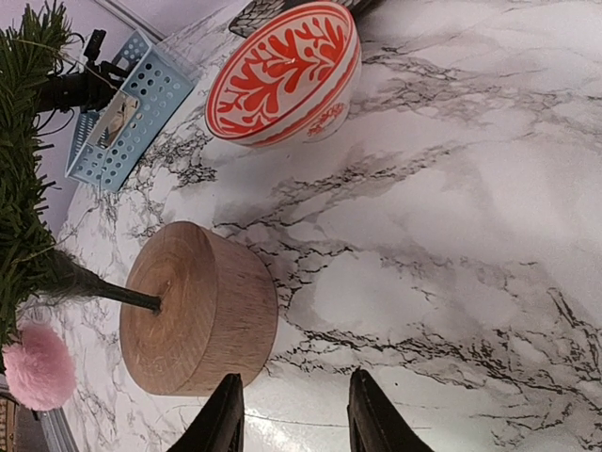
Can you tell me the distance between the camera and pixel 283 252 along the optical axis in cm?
20.1

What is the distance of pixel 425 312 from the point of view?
139 millimetres

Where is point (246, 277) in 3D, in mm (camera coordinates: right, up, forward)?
(-26, -30, 177)

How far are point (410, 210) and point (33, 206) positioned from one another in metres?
0.186

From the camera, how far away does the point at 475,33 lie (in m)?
0.171

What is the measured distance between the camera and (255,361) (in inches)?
6.76

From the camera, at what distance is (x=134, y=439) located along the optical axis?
0.738 feet

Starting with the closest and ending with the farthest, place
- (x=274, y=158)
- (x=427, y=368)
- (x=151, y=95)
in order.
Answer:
(x=427, y=368)
(x=274, y=158)
(x=151, y=95)

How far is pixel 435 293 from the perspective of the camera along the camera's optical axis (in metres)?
0.139

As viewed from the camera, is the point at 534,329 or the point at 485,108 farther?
the point at 485,108

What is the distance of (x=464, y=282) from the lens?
133 millimetres

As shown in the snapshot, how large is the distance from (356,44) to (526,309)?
0.154 metres

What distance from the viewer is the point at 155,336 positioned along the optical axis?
0.559ft

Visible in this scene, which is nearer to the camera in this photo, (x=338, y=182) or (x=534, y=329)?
(x=534, y=329)

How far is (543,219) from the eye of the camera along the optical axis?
118 millimetres

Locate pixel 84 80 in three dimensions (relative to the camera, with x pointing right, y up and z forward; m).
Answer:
(-0.337, 0.231, 0.414)

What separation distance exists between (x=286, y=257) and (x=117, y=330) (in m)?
0.226

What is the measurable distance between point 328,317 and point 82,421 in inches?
14.49

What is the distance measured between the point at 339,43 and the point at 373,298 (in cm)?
16.3

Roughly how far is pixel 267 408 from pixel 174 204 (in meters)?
0.212

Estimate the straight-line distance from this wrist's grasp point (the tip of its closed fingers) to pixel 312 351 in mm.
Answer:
74

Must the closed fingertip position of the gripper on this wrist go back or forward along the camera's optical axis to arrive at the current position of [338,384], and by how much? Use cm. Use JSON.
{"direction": "forward", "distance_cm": 5.6}

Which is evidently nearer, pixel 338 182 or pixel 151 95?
pixel 338 182

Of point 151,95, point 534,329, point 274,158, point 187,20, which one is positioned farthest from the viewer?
point 187,20

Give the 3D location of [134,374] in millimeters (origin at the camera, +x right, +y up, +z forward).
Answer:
(-100, -95, 173)

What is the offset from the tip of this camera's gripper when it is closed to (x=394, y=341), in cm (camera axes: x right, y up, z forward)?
(4.7, -0.4, 4.9)

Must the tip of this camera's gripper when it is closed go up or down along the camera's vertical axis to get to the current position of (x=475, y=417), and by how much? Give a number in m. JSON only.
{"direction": "down", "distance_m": 0.031}
